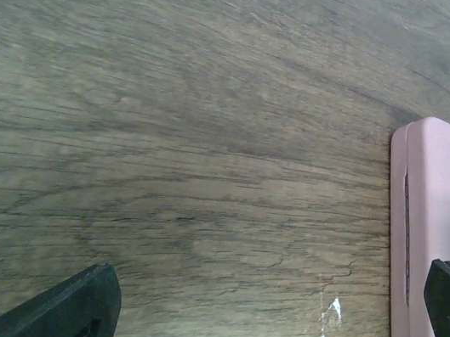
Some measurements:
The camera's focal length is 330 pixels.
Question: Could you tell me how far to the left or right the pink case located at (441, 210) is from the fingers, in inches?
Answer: 3.9 in right.

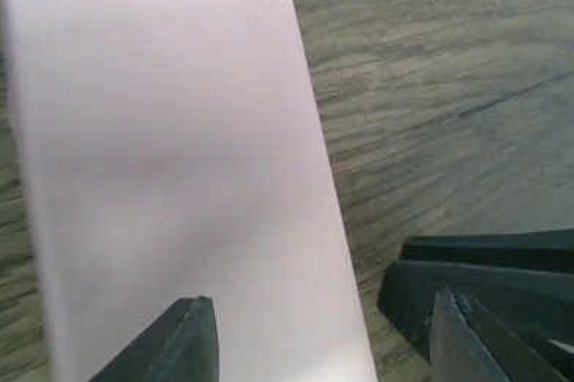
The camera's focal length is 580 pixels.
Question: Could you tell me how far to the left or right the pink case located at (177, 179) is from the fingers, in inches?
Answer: 1.3 in left.

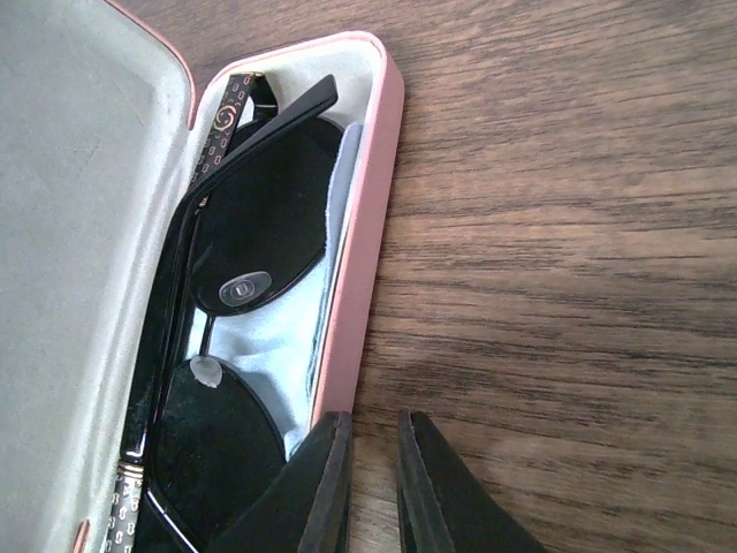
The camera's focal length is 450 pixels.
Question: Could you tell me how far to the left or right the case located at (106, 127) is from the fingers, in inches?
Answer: 3.1 in left.

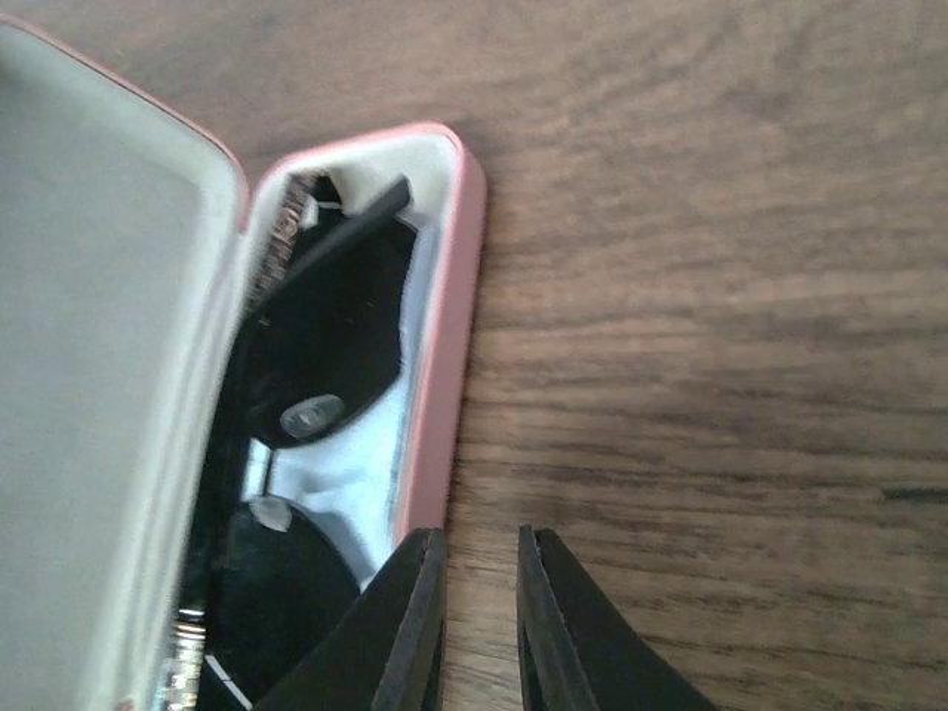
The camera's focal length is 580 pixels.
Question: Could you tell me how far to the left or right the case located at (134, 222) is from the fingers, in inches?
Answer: 3.4 in left.

